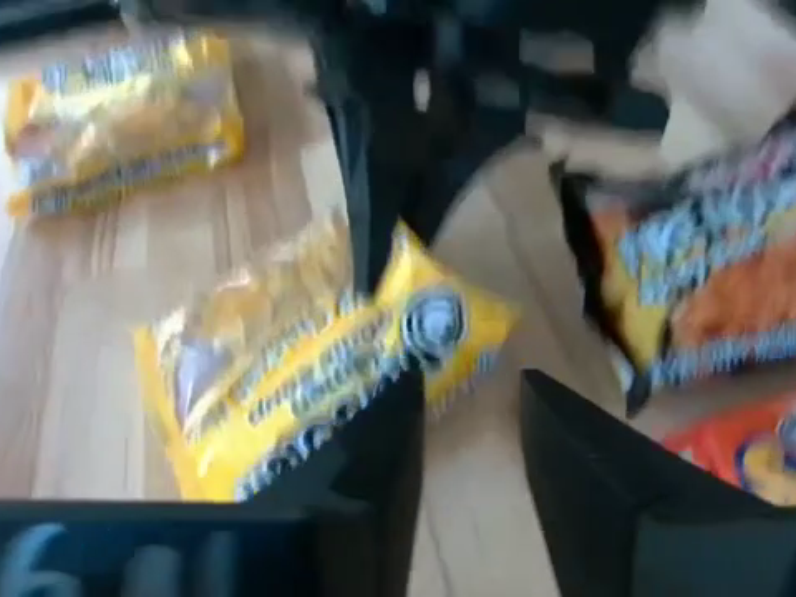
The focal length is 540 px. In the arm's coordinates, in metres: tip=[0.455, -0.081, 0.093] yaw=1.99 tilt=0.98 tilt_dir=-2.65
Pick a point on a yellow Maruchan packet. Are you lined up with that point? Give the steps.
Yellow Maruchan packet: at (121, 116)
Where the gripper would land if it went straight down: (492, 524)
Gap right in the picture ≈ -0.188 m
Gap up in the picture ≈ 0.207 m
Picture right, in the arm's axes = (cos(yaw), sin(yaw)) = (cos(1.99), sin(1.99)) = (-0.407, 0.913)
Picture up, in the arm's axes = (-sin(yaw), cos(yaw)) = (-0.913, -0.407)
Move = gap right · picture right + gap up · picture up = -0.188 · (-0.407, 0.913) + 0.207 · (-0.913, -0.407) = (-0.112, -0.256) m
Target = tip + move = (0.455, -0.081) + (-0.112, -0.256) = (0.343, -0.337) m
Length of the move = √((-0.112)² + (-0.256)²) = 0.279 m
Lined up (within 0.02 m)? 0.279 ≥ 0.02, so no
